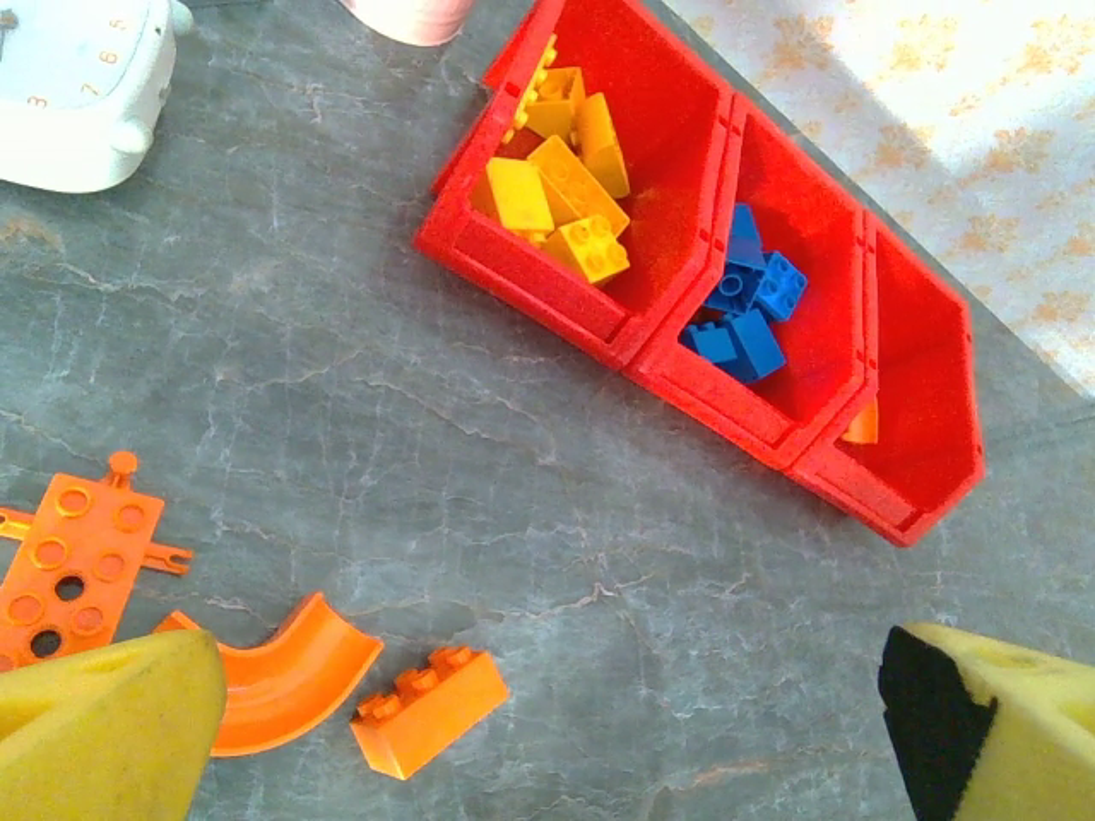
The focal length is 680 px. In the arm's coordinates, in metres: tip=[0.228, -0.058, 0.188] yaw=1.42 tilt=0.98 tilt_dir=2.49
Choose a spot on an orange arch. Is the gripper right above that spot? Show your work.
Orange arch: at (286, 683)
Going straight down, the gripper lands at: (266, 667)
Error right in the image ≈ 0.008 m
Error up in the image ≈ -0.005 m
Image right, in the arm's axes = (cos(yaw), sin(yaw)) = (cos(1.42), sin(1.42)) = (0.150, 0.989)
Image up, in the arm's axes = (-sin(yaw), cos(yaw)) = (-0.989, 0.150)
Move = error right · image right + error up · image up = 0.008 · (0.150, 0.989) + (-0.005) · (-0.989, 0.150) = (0.006, 0.007) m
Goal = tip + move = (0.228, -0.058) + (0.006, 0.007) = (0.234, -0.051) m
Length of the move = √(0.006² + 0.007²) = 0.009 m
Lined up (within 0.02 m)? 0.009 < 0.02, so yes
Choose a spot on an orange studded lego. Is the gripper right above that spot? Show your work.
Orange studded lego: at (404, 727)
Going straight down, the gripper lands at: (266, 667)
Error right in the image ≈ 0.044 m
Error up in the image ≈ -0.019 m
Image right, in the arm's axes = (cos(yaw), sin(yaw)) = (cos(1.42), sin(1.42)) = (0.150, 0.989)
Image up, in the arm's axes = (-sin(yaw), cos(yaw)) = (-0.989, 0.150)
Move = error right · image right + error up · image up = 0.044 · (0.150, 0.989) + (-0.019) · (-0.989, 0.150) = (0.025, 0.041) m
Goal = tip + move = (0.228, -0.058) + (0.025, 0.041) = (0.253, -0.017) m
Length of the move = √(0.025² + 0.041²) = 0.048 m
Lined up (within 0.02 m)? 0.048 ≥ 0.02, so no
